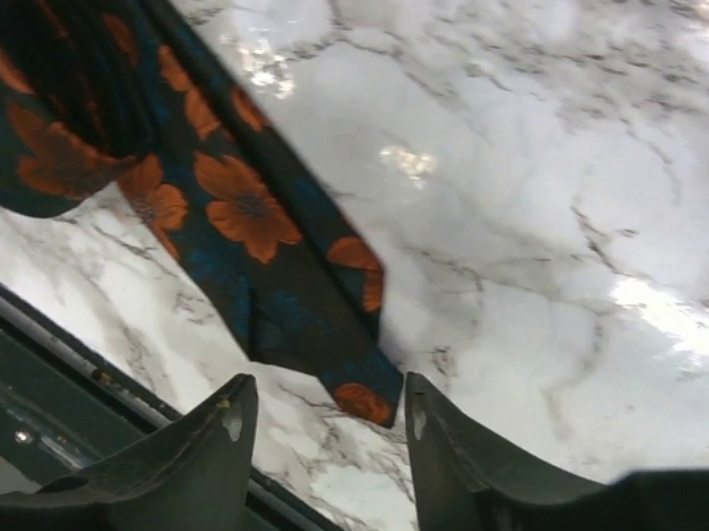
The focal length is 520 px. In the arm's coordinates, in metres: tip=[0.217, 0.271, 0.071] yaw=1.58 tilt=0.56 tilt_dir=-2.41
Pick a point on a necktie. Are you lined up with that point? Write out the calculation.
Necktie: pixel (34, 92)
Spot straight below the gripper: (392, 303)
Error right in the image ≈ -0.097 m
Error up in the image ≈ 0.077 m
Image right, in the arm's axes = (cos(yaw), sin(yaw)) = (cos(1.58), sin(1.58)) = (-0.009, 1.000)
Image up, in the arm's axes = (-sin(yaw), cos(yaw)) = (-1.000, -0.009)
Move = error right × image right + error up × image up = -0.097 × (-0.009, 1.000) + 0.077 × (-1.000, -0.009) = (-0.076, -0.098) m
New position = tip + move = (0.217, 0.271) + (-0.076, -0.098) = (0.141, 0.173) m
Distance to move = √((-0.076)² + (-0.098)²) = 0.124 m
Lined up (within 0.02 m)? 0.124 ≥ 0.02, so no
